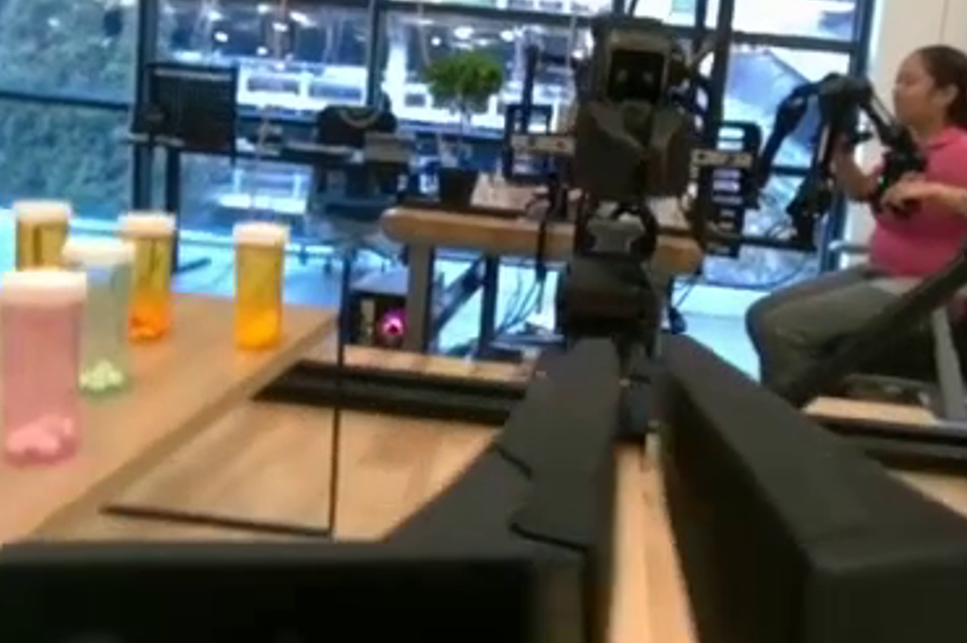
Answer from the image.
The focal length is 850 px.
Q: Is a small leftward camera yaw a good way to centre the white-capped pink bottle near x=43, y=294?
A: yes
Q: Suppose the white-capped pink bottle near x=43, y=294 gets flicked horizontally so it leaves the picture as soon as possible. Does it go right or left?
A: left
